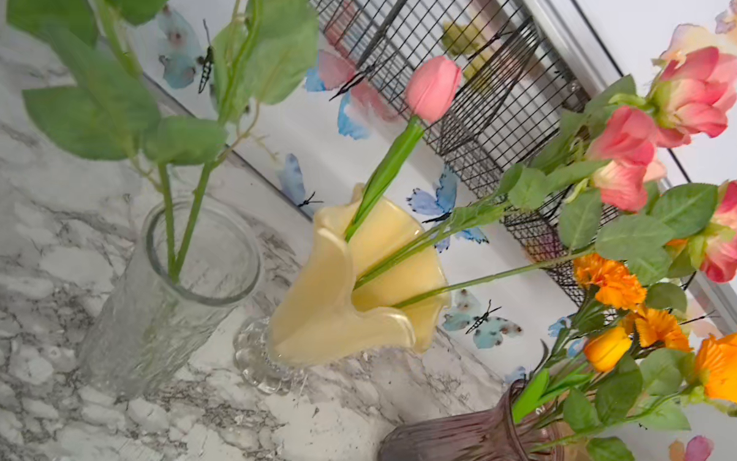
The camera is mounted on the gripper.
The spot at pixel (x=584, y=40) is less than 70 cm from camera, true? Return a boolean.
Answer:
True
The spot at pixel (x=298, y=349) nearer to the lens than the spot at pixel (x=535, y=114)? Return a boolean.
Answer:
True
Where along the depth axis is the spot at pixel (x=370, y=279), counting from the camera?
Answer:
About 41.4 cm.
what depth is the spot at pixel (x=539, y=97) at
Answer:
About 50.3 cm.
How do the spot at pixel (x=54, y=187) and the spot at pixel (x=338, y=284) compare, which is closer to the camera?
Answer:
The spot at pixel (x=338, y=284).
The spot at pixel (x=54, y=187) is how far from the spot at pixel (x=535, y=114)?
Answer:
About 53.0 cm.
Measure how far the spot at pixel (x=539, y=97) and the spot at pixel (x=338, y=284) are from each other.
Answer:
About 34.8 cm.
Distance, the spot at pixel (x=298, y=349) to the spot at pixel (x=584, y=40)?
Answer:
About 42.6 cm.
